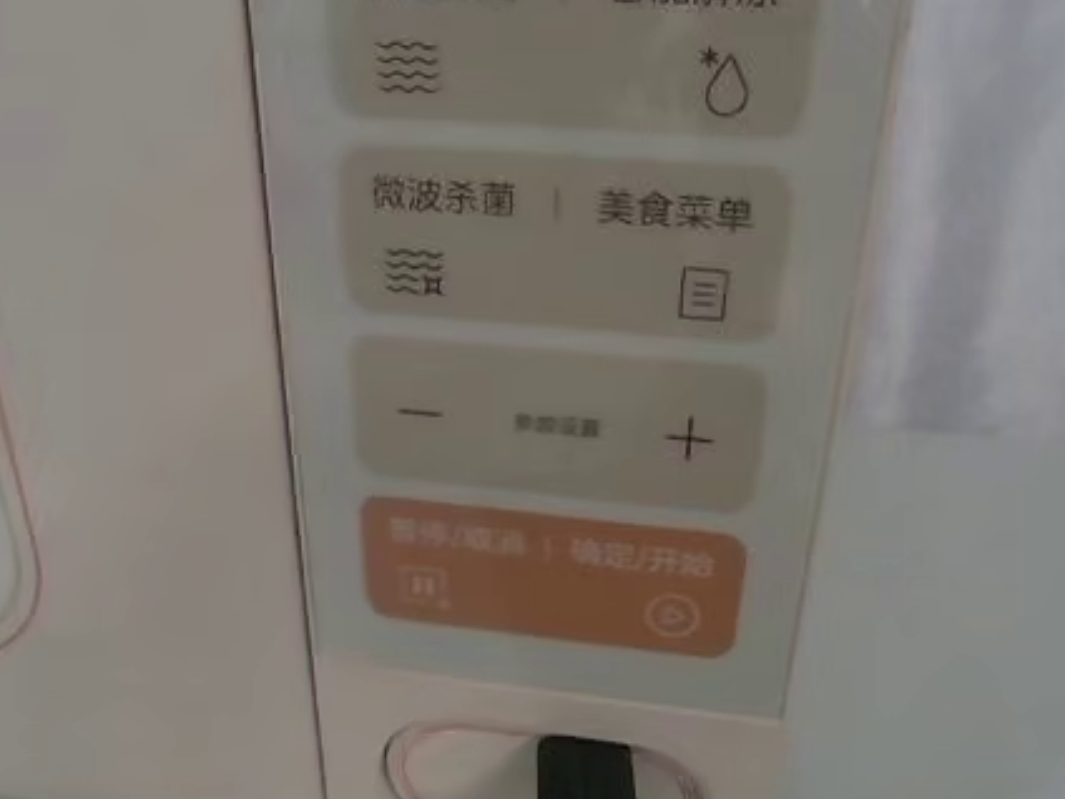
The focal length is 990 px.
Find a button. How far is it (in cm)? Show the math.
Location: (616, 428)
Endpoints: (358, 406), (758, 441)
Size in pixels = sqrt((758 - 358)**2 + (441 - 406)**2) = 402 px
Real size ~ 5.7 cm
Depth = focal length * real size / size in pixels = 990 * 5.7 / 402 = 14.0 cm
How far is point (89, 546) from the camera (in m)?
0.168
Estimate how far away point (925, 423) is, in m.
0.476
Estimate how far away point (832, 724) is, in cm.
24.8
